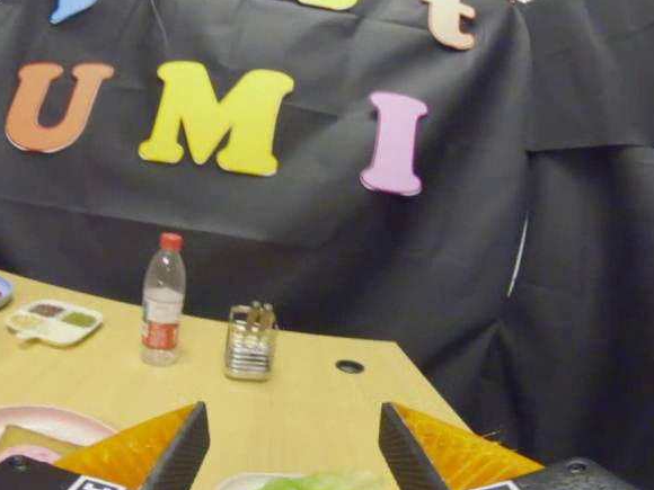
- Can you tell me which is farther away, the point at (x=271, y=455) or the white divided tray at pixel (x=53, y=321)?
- the white divided tray at pixel (x=53, y=321)
